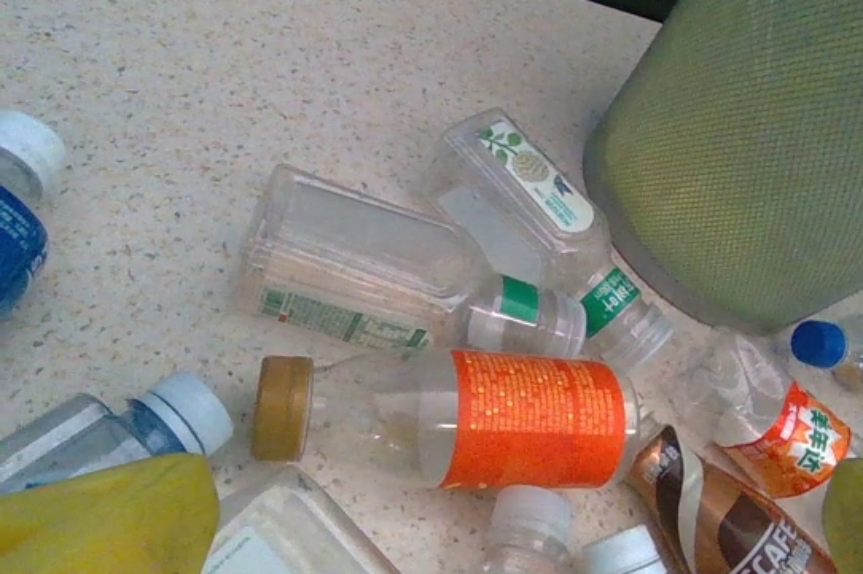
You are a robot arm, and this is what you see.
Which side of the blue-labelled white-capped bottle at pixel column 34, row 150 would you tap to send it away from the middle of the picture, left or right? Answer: right
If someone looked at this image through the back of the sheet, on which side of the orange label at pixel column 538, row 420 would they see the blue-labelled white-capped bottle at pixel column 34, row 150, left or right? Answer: right
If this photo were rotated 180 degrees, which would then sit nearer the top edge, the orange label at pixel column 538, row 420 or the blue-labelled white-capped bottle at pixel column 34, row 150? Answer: the orange label
